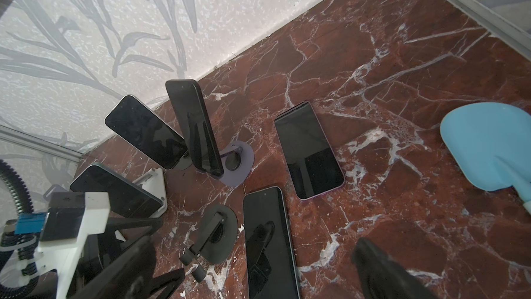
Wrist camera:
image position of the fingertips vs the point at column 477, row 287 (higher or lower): Higher.
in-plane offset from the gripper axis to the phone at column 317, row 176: Right by 9 cm / down by 9 cm.
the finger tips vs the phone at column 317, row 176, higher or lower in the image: Lower.
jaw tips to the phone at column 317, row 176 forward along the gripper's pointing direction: 17 cm.
